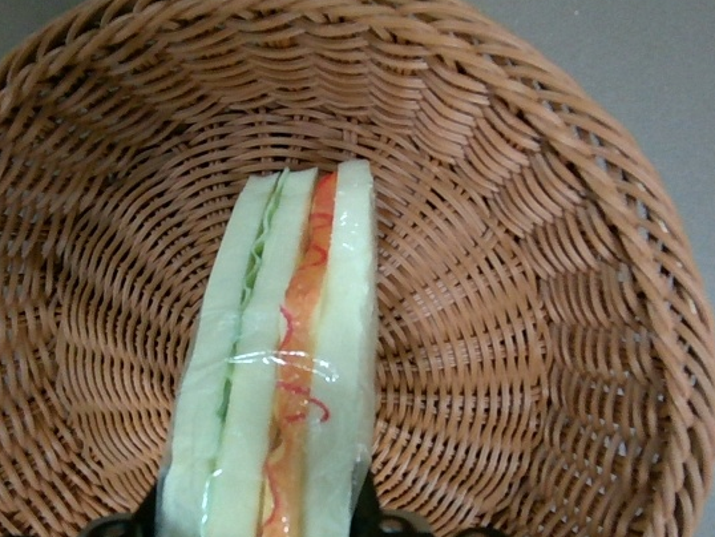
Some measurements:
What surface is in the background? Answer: A plain grey surface
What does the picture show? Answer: A gripper holds a clear-wrapped sandwich, with green and orange-red layers between pale slices, over a round woven basket.
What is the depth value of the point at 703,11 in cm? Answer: That's 19.1 cm.
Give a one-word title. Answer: Sandwich
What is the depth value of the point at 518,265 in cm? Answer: Its depth is about 19.8 cm.
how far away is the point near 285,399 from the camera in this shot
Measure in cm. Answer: It's about 12.7 cm away.
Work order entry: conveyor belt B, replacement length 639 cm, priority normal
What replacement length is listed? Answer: The listed replacement length is 639 cm.
